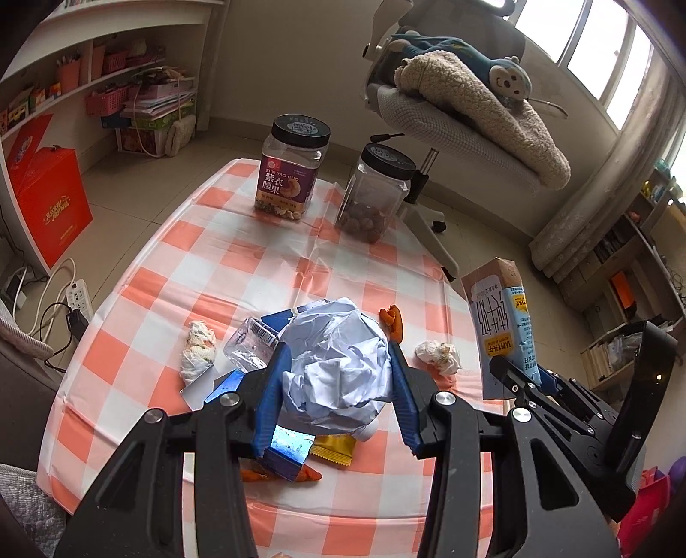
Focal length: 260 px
Along the camera's viewing axis, point (544, 155) is 42.8 centimeters out.
Point (478, 105) and point (142, 223) are 98.0 centimeters apart.
In this photo, of point (481, 364) and point (478, 105), the more distant one is point (478, 105).
Straight-line distance, point (473, 391) to point (264, 84): 137.3 centimeters.
